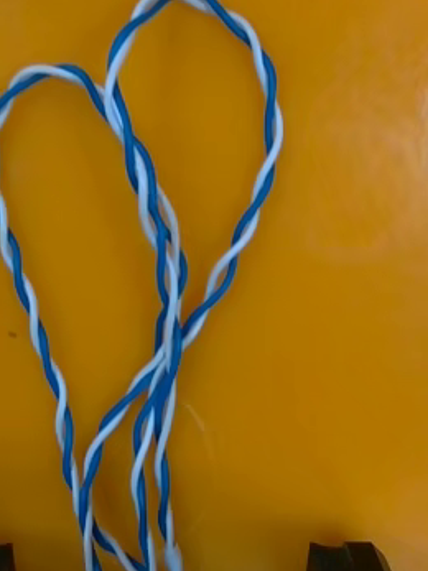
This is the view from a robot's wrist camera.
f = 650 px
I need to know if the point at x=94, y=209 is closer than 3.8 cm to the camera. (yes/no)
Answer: no
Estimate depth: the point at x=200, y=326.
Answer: 9.9 cm
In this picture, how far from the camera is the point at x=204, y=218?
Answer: 9.6 cm
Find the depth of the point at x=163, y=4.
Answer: 8.8 cm
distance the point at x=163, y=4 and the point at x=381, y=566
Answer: 8.6 cm
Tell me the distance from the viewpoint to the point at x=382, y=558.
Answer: 10.1 cm
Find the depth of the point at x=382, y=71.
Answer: 9.3 cm
